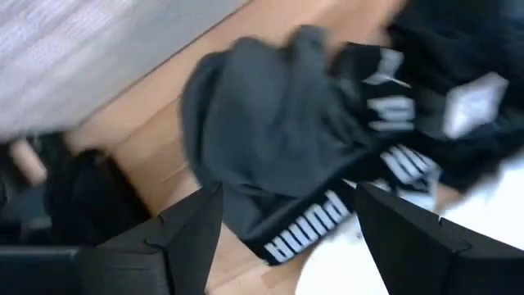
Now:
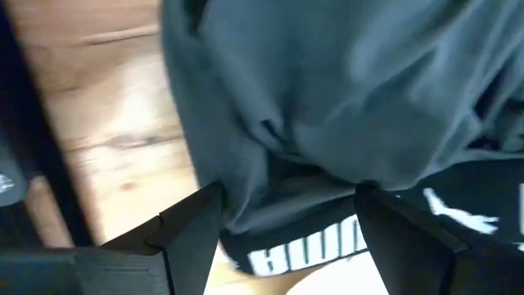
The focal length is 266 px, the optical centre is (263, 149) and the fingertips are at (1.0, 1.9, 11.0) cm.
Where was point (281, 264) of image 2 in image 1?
[286, 249]
